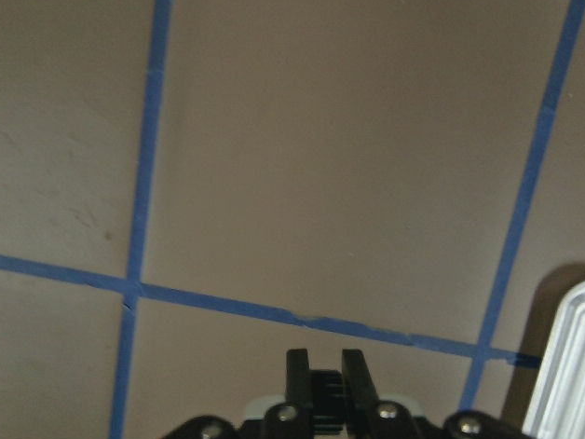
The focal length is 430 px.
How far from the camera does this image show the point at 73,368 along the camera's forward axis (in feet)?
0.98

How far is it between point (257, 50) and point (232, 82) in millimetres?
24

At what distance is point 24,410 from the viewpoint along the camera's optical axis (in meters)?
0.31

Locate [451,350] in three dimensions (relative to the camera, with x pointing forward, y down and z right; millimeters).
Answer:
(299, 91, 110)

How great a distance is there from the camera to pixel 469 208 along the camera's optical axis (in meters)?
0.28

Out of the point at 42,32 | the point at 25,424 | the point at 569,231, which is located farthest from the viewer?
the point at 25,424

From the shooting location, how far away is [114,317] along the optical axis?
0.29m

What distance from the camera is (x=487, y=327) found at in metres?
0.30

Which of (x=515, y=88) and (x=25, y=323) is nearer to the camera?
(x=515, y=88)

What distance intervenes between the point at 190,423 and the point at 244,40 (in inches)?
8.47

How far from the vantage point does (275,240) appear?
28.1 cm

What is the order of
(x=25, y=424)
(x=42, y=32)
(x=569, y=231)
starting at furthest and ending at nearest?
1. (x=25, y=424)
2. (x=569, y=231)
3. (x=42, y=32)

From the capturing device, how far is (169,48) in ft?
0.84

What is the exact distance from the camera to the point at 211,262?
28.4 centimetres

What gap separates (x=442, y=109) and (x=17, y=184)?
0.27 metres

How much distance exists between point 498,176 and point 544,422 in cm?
18.6

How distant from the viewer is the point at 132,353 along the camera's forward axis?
29.7cm

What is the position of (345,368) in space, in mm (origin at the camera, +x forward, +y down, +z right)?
(143, 49, 17)

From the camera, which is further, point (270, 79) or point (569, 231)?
point (569, 231)

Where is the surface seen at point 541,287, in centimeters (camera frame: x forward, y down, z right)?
(29.1, 4.6, 16.8)

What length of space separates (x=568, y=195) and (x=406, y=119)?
0.12m

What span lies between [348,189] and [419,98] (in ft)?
0.23

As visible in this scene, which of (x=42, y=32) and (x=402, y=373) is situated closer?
(x=42, y=32)
